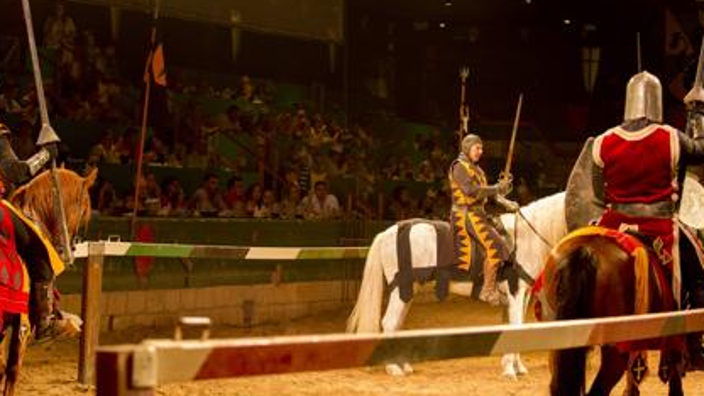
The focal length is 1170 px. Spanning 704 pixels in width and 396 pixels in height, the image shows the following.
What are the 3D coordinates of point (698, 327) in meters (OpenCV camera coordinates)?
(1.46, 0.55, 4.92)

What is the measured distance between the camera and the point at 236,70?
2016cm

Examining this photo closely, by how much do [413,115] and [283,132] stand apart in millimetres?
7662

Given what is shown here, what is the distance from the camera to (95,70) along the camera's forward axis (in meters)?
16.2

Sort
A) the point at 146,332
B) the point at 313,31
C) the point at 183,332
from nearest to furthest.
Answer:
the point at 183,332
the point at 146,332
the point at 313,31

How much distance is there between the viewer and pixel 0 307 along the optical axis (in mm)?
6330

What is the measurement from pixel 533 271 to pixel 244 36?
10.9m

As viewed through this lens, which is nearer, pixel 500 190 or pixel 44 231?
pixel 44 231

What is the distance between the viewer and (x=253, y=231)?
1390cm

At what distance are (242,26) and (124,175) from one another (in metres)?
5.64

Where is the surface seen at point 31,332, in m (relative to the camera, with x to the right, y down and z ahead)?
(-1.90, 0.80, 6.93)

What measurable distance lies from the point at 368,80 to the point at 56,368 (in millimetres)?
15307

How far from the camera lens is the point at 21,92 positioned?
14.3 metres

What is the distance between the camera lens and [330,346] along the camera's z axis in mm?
3070

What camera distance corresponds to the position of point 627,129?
236 inches

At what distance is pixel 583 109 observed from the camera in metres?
27.1

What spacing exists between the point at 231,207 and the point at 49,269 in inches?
325

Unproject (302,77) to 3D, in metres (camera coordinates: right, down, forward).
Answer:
(-0.91, -2.22, 21.39)

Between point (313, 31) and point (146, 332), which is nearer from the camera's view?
point (146, 332)

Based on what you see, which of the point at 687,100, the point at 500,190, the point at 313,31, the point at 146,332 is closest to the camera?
the point at 687,100

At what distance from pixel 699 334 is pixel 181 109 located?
1173 cm

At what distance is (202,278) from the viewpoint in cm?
1289

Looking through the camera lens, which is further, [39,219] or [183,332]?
[39,219]
